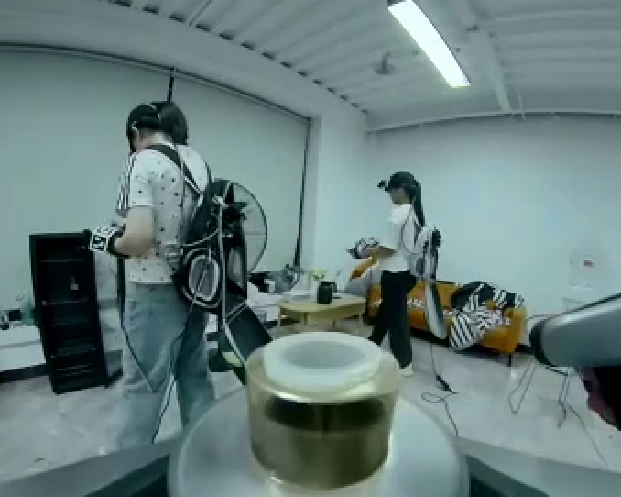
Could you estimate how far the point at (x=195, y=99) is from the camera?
Approx. 2.58 meters.
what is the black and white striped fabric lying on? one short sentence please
the striped fabric is lying on the orange sofa.
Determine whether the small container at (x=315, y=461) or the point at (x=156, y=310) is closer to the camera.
The small container at (x=315, y=461).
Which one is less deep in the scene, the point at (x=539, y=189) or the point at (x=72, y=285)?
The point at (x=72, y=285).
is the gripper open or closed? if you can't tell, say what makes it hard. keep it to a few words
can't tell, jaws aren't clearly visible
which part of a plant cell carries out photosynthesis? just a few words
the chloroplast
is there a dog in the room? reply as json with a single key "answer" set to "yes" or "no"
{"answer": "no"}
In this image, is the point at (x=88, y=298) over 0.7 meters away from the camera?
Yes.
